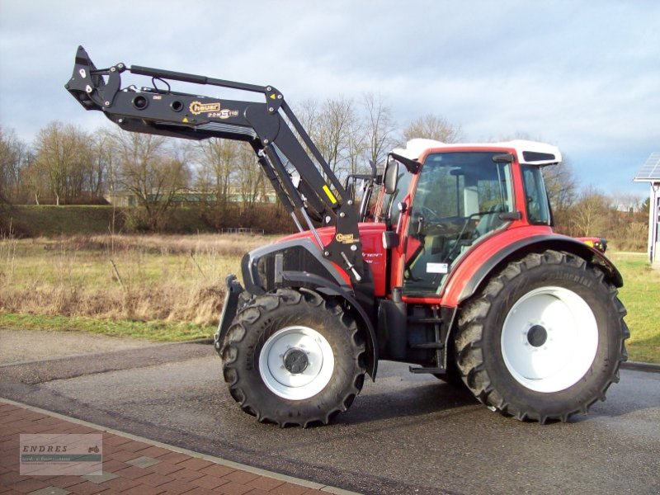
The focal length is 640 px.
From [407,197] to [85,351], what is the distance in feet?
17.2

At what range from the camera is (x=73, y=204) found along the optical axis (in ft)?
159

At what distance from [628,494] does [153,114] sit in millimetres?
4786

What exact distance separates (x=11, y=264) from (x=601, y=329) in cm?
1215

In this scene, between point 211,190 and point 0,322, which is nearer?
point 0,322

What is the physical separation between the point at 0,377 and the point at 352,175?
4.50m

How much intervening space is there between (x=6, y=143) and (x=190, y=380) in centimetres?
2932

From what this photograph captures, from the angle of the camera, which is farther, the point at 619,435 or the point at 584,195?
the point at 584,195

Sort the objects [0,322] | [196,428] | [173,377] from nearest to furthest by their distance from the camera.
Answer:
[196,428], [173,377], [0,322]

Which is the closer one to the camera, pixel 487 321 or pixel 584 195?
pixel 487 321

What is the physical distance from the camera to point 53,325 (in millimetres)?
10734

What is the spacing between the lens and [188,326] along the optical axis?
11234 millimetres

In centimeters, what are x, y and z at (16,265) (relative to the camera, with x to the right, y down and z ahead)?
(-706, 40, 1434)

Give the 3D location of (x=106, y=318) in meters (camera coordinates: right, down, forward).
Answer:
(-4.02, 1.29, 11.49)

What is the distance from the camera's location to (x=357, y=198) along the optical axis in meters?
7.61

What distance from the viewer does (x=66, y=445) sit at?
4.70m

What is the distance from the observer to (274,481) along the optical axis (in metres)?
4.11

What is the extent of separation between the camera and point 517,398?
18.5 feet

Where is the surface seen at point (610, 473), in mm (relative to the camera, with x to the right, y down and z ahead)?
(2010, 1614, 4559)

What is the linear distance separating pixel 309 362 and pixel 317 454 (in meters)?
0.95

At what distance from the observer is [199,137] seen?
20.0 ft

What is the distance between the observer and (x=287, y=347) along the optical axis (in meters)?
5.61

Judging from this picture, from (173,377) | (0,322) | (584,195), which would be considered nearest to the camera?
(173,377)
